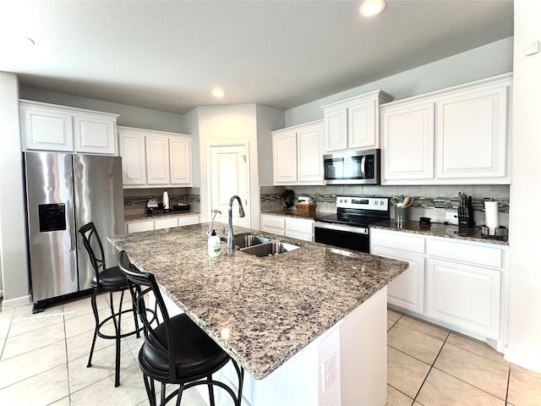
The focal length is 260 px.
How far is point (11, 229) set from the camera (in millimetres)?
2861

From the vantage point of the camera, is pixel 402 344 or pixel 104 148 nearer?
pixel 402 344

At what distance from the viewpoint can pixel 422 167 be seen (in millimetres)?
2611

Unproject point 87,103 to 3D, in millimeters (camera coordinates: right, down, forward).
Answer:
(-2640, -1433, 3703)

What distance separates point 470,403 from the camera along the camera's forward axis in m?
1.59

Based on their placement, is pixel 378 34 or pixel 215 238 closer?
pixel 215 238

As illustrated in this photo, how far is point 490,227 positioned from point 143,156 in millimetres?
4312

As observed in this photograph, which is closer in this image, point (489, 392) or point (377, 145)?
point (489, 392)

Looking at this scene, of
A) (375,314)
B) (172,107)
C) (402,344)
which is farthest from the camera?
(172,107)

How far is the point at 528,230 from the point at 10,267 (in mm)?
4891

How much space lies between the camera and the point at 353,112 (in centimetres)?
308

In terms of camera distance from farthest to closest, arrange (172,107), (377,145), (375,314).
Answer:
(172,107) > (377,145) > (375,314)

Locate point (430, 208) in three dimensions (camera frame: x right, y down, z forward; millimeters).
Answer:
(1793, 61, 2873)

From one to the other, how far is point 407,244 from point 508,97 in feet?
4.75

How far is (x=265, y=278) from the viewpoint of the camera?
1315mm

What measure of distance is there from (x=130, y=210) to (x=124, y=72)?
7.20 feet

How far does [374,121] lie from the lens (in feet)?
9.52

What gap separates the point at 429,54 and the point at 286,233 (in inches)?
107

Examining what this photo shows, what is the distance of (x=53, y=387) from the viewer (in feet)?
5.85

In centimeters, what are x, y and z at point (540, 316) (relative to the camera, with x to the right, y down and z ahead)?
(189, 79, 179)

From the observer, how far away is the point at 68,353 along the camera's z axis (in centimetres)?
214

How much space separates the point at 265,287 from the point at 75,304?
10.1ft

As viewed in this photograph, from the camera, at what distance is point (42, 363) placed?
2.03 metres
